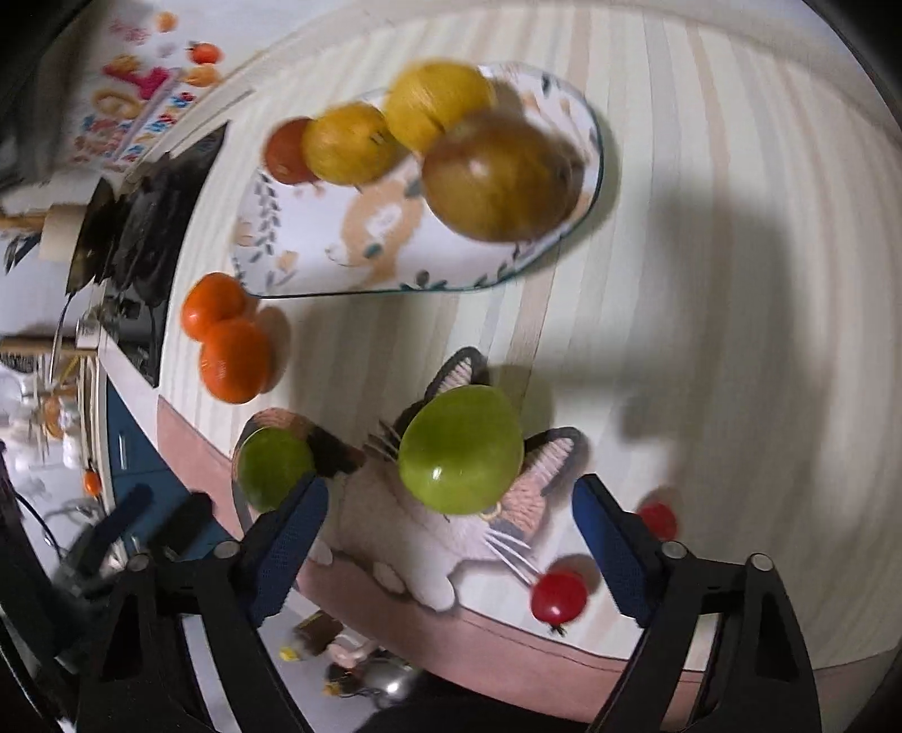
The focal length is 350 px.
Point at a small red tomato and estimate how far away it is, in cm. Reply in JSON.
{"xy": [558, 599], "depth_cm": 14.1}
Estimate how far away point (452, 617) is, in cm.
18.8
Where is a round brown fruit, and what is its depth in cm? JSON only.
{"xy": [283, 156], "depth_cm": 18.2}
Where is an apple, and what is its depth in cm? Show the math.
Pixel: (461, 446)
Opposite edges: (419, 500), (508, 400)
Size in pixels = √((508 - 419)² + (500 - 400)²) = 134 px
Actual size ≈ 5.8 cm
Depth = focal length × actual size / size in pixels = 350 × 5.8 / 134 = 15.1 cm
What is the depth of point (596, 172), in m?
0.130
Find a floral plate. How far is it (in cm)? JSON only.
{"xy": [317, 238], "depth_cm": 22.2}
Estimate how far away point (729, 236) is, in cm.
12.7
